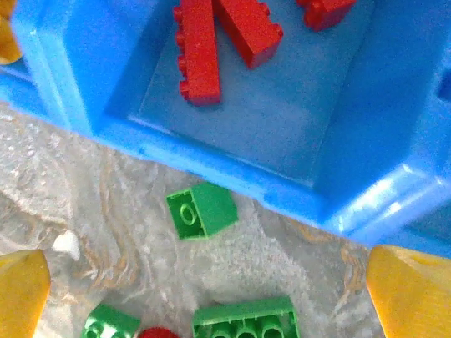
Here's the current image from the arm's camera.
Query: Moving the blue tray at <346, 133> the greatest distance sideways to touch a side border, which border, left or right, would it touch?
A. right
B. left
Result: B
Query: Suppose the picture is rotated 270 degrees counterclockwise. Is the blue tray at <346, 133> then in the top or bottom half?
A. top
B. bottom
Result: B
